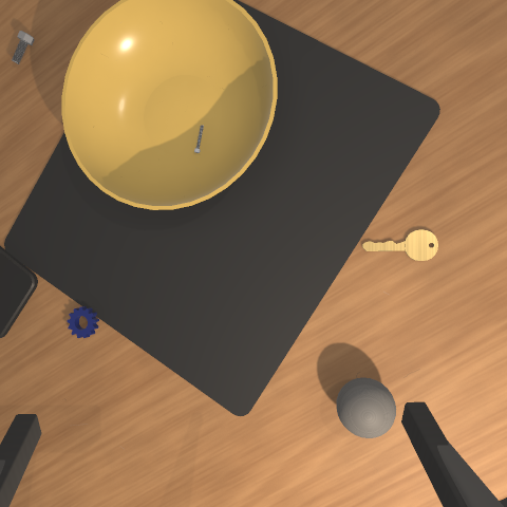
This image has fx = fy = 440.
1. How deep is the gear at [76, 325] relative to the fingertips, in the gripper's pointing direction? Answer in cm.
around 24.4 cm
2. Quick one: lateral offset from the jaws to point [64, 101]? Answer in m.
left 0.122 m
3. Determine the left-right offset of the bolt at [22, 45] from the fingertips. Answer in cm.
left 18.0 cm
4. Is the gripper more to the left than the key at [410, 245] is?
yes
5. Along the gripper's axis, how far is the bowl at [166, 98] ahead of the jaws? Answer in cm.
around 31.4 cm
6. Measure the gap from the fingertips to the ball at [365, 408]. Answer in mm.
around 220 mm
